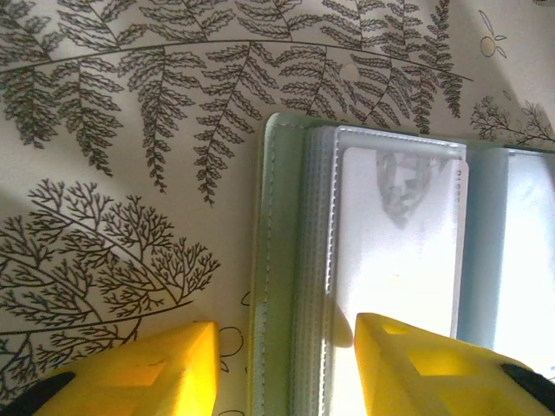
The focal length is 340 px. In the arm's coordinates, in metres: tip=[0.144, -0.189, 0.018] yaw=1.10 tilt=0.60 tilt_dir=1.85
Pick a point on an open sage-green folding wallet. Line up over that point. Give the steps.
Open sage-green folding wallet: at (277, 260)
Going straight down, the gripper lands at: (278, 325)
Offset right in the picture: about 0.000 m
Offset up in the picture: about 0.019 m
Picture right, in the arm's axes = (cos(yaw), sin(yaw)) = (cos(1.10), sin(1.10)) = (0.454, 0.891)
Picture up, in the arm's axes = (-sin(yaw), cos(yaw)) = (-0.891, 0.454)
Move = offset right * picture right + offset up * picture up = 0.000 * (0.454, 0.891) + 0.019 * (-0.891, 0.454) = (-0.017, 0.009) m
Goal = tip + move = (0.144, -0.189) + (-0.017, 0.009) = (0.127, -0.180) m
Distance to move = sqrt((-0.017)^2 + 0.009^2) = 0.019 m
Lined up before moving (within 0.02 m)? 0.019 < 0.02, so yes
